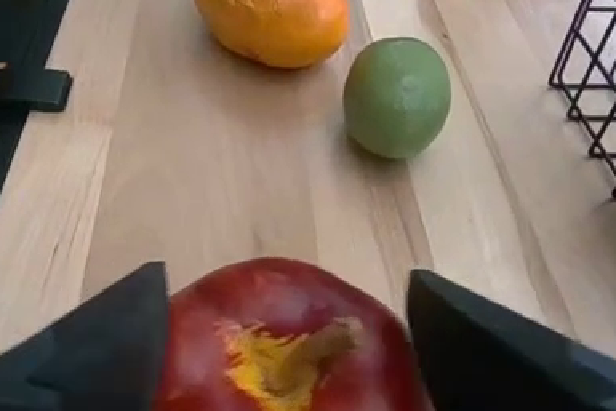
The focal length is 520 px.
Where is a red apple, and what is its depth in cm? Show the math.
Position in the image: (293, 405)
Endpoints: (164, 371), (416, 371)
Size in pixels = 416 - 164 = 252 px
True size ~ 4.7 cm
Distance from the camera = focal length * true size / size in pixels = 520 * 4.7 / 252 = 9.7 cm
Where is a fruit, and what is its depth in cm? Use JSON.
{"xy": [271, 2], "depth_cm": 24.6}
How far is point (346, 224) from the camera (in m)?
0.222
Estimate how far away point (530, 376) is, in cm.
6.8
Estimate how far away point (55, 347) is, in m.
0.068
